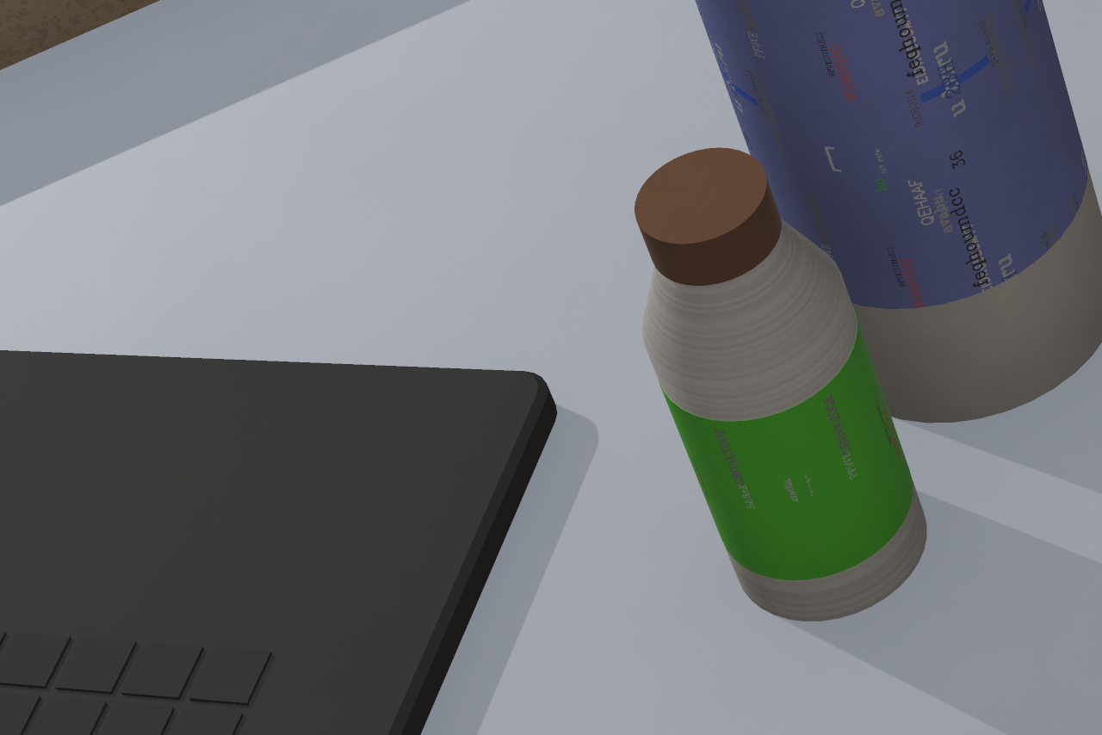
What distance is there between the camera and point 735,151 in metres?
0.868

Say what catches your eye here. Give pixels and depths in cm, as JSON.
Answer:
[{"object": "bottle", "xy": [774, 393], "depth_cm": 87.2}]

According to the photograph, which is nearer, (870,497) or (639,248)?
(870,497)

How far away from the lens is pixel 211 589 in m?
0.975

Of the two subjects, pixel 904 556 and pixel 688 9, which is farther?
pixel 688 9

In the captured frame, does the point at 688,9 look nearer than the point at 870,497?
No

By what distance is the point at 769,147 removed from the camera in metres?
0.912

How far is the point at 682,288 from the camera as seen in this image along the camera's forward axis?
865 mm

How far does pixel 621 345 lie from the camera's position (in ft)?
3.314

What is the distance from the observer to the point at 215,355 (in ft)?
3.460

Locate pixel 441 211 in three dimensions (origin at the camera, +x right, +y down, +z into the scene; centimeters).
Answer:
(-3.0, -4.2, 106.9)

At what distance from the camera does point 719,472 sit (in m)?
0.895

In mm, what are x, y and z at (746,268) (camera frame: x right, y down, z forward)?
(43, -21, 859)

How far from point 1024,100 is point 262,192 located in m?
0.271

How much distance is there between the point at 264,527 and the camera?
3.230 ft

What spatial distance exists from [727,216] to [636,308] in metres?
0.166

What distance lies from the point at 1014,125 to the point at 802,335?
0.079 meters

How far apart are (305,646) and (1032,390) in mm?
186
